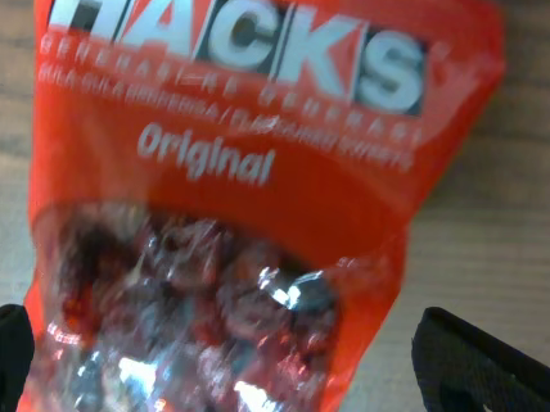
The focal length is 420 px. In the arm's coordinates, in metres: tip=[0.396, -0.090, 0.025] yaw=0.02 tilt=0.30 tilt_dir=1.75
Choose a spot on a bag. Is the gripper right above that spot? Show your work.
Bag: at (265, 80)
Going straight down, the gripper lands at: (216, 316)
Offset right in the picture ≈ 0.010 m
Offset up in the picture ≈ 0.056 m
Picture right, in the arm's axes = (cos(yaw), sin(yaw)) = (cos(0.02), sin(0.02)) = (1.000, 0.020)
Picture up, in the arm's axes = (-sin(yaw), cos(yaw)) = (-0.020, 1.000)
Move = offset right × picture right + offset up × picture up = 0.010 × (1.000, 0.020) + 0.056 × (-0.020, 1.000) = (0.009, 0.056) m
Target = tip + move = (0.396, -0.090) + (0.009, 0.056) = (0.405, -0.034) m
Distance to move = √(0.009² + 0.056²) = 0.057 m
Lined up (within 0.02 m)? 0.057 ≥ 0.02, so no
